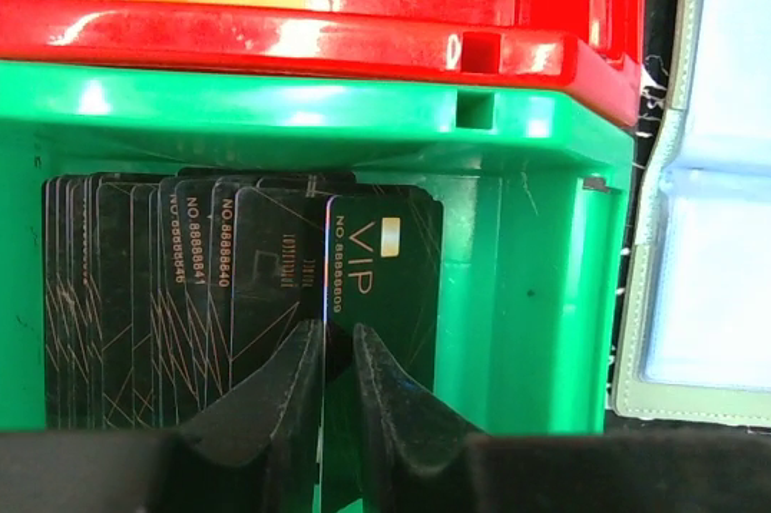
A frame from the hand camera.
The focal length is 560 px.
### Relative to the gripper, is the green bin at (559,209) on the right or the left in this photo?
(A) left
(B) right
B

### The card holder at (715,348) is the target. Which way does the green bin at (559,209) have to move in the image to reach it, right or left?
(A) left
(B) right
B

### To reach the card holder at (715,348), which way would the black credit card at (384,238) need to slide across the image, right or left?
(A) right
(B) left
A

